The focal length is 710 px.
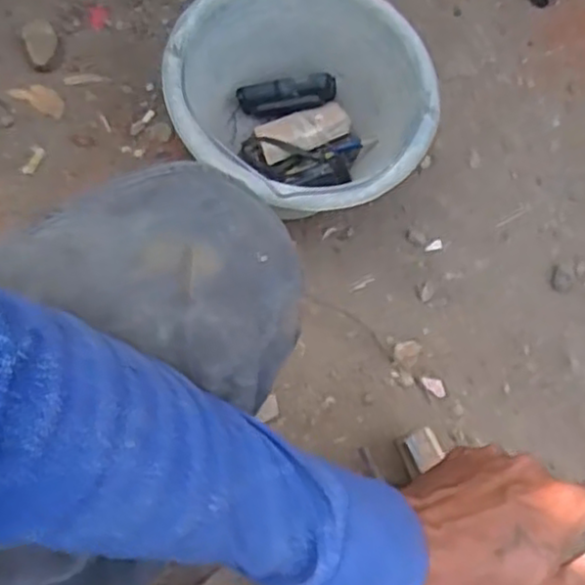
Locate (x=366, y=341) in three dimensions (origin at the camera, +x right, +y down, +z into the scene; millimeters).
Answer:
(76, 50, 749)

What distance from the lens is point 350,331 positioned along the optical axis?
2.468ft

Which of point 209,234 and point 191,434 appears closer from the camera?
point 191,434

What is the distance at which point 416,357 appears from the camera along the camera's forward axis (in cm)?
74.9

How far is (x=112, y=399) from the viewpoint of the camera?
28.4 centimetres

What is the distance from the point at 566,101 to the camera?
818mm

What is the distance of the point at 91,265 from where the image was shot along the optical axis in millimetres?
347

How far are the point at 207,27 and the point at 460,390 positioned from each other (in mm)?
442

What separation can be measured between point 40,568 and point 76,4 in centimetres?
68.5

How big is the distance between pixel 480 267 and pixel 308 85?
26.9cm

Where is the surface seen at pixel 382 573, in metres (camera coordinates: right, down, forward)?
(0.045, 0.139, 0.369)

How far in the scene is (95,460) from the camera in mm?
280

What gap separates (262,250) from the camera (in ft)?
1.155

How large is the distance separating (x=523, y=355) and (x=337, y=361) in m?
0.192

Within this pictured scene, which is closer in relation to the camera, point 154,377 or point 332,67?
point 154,377

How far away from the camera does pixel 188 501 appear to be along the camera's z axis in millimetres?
308

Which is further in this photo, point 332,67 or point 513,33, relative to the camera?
point 513,33

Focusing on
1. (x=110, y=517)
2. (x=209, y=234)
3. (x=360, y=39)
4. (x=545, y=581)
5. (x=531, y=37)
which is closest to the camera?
(x=110, y=517)

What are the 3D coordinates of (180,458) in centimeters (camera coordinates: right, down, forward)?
(-4.7, 6.9, 30.4)

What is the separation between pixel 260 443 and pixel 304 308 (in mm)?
415

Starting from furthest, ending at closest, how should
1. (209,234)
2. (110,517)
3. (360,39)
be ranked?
(360,39), (209,234), (110,517)

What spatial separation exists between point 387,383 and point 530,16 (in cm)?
47.4

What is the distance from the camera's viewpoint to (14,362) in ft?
0.824
